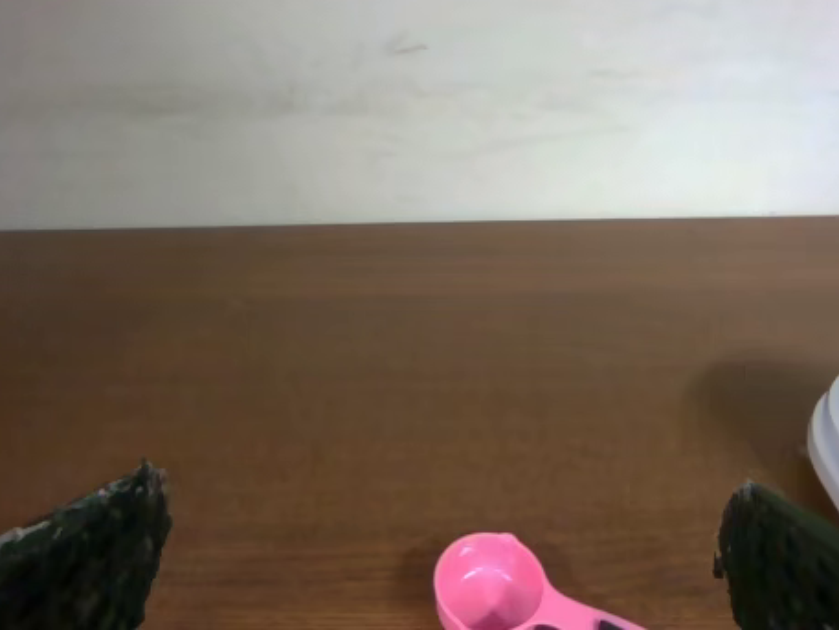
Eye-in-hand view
What's the left-right separation from the fingertips to the pink scoop at pixel column 496, row 594? [centimetres]
2 right
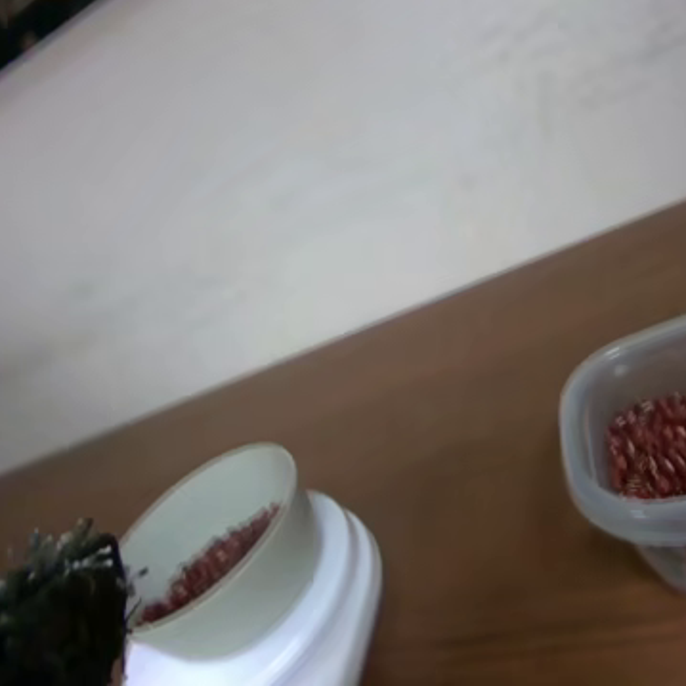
What's the left-right separation from the fingertips to the bowl at pixel column 247, row 482? [centimetres]
11 left
